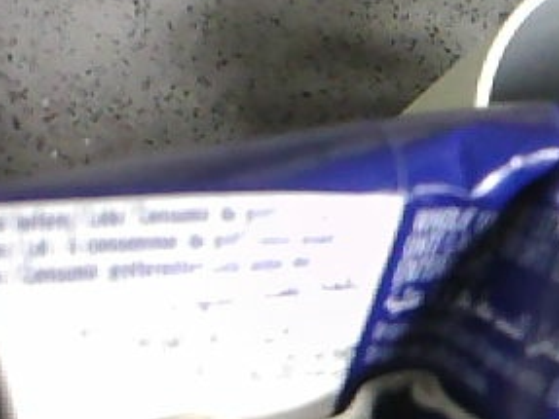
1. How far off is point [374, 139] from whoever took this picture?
About 7.5 cm from the camera.
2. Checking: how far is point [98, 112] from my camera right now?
Roughly 29.2 cm.
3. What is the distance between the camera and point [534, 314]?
Point [534, 314] sits about 7.5 cm away.
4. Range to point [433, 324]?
Roughly 8.4 cm from the viewpoint.
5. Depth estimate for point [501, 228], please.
Roughly 7.9 cm.
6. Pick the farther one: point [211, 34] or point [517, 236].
Point [211, 34] is deeper.
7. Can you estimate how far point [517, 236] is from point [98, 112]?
They're about 22.9 cm apart.
